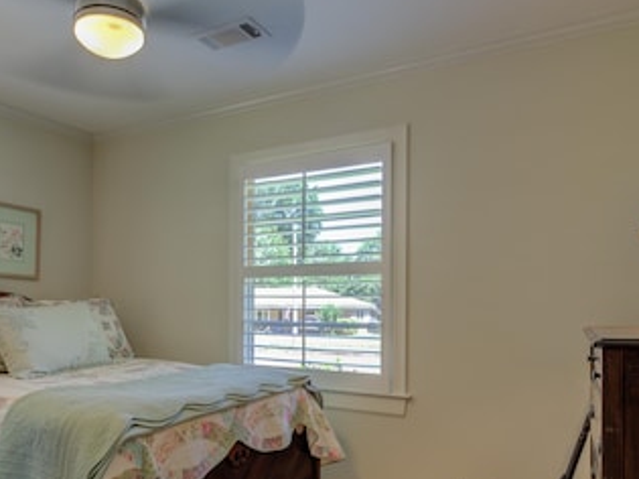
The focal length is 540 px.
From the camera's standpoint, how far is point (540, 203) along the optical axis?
275 cm

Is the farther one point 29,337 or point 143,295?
point 143,295

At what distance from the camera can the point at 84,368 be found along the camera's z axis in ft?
9.13

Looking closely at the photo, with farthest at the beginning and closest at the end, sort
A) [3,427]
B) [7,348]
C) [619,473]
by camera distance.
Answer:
1. [7,348]
2. [3,427]
3. [619,473]

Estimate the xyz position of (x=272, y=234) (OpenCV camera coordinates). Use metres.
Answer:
(-0.30, -0.01, 3.34)

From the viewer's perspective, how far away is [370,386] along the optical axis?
2.97 m

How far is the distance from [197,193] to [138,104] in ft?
2.21

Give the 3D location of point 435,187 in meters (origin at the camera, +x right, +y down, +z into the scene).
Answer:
(0.59, -0.25, 2.98)

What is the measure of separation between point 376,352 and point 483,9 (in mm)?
1719

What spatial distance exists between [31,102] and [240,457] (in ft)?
8.77

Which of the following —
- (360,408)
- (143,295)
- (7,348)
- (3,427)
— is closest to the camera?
(3,427)

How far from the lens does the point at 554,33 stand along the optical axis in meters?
2.80

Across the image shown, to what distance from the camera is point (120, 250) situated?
3.92m

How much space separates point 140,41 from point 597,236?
2.14m

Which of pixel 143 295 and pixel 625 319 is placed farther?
pixel 143 295

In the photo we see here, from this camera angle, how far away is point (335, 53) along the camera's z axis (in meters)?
2.96

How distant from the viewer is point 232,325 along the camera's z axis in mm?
3392

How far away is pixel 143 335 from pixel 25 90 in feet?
5.69

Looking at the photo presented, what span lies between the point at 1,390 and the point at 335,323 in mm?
1754

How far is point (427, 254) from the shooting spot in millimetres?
2946

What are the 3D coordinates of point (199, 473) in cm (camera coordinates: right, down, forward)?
(-45, 88, 189)

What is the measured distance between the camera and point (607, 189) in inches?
104

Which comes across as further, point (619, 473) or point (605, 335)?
point (605, 335)
